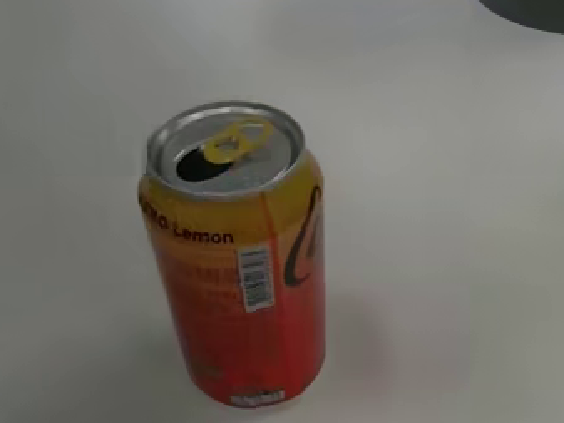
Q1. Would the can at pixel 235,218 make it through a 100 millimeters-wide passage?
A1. yes

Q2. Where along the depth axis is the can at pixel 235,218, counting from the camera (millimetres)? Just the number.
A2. 212

